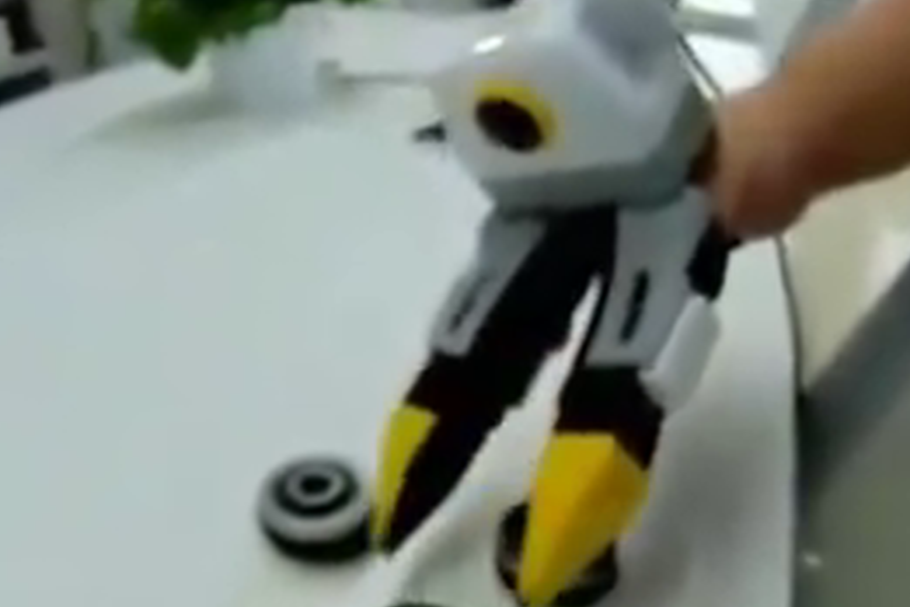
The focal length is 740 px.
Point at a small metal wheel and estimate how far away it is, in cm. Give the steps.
Pixel: (312, 497)
Opposite edges: (313, 458), (313, 563)
Span in pixels = 563 - 458 = 105 px
True span ~ 3.8 cm
Depth = focal length * true span / span in pixels = 740 * 3.8 / 105 = 26.8 cm
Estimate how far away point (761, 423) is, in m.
0.324
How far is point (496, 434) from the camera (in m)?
0.314
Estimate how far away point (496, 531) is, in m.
0.246
